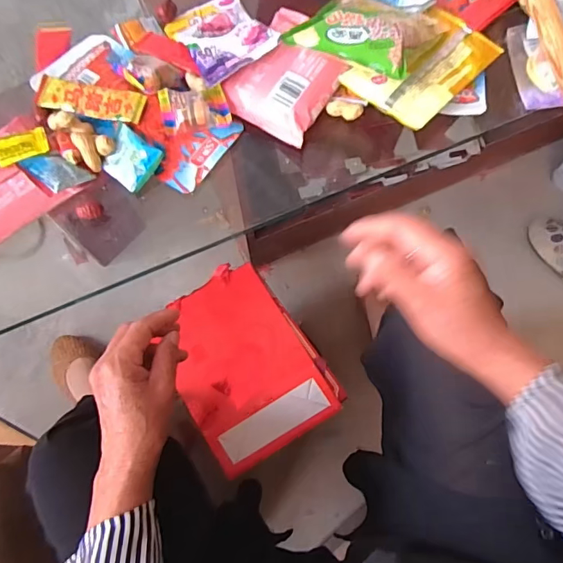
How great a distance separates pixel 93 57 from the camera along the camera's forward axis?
50.8cm

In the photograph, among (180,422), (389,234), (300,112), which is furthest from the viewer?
(180,422)

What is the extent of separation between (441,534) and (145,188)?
0.43 m

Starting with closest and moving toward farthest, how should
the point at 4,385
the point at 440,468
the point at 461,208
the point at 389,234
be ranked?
the point at 389,234 → the point at 440,468 → the point at 4,385 → the point at 461,208

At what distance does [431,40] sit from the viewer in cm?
49.5

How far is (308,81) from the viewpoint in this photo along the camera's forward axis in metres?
0.48

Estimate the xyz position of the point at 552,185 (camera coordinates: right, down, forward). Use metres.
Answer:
(0.596, -0.208, 1.008)

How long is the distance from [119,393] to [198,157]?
9.63 inches

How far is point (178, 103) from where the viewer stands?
472 millimetres

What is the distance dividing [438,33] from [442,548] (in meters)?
0.51

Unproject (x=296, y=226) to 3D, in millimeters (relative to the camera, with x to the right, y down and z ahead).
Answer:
(29, -99, 874)

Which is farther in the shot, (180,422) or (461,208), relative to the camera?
(461,208)

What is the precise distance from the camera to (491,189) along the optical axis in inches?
39.57

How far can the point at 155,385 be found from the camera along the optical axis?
38.4 centimetres

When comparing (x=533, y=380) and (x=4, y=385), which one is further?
(x=4, y=385)

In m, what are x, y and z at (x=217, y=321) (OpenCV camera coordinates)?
(-0.093, 0.062, 0.679)

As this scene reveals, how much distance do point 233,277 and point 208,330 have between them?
90 millimetres

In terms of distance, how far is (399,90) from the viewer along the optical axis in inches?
18.78

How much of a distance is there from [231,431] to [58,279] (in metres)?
0.61

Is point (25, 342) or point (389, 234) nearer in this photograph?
point (389, 234)

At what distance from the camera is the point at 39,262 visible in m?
0.97

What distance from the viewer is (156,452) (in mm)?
370

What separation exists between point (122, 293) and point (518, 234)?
824mm
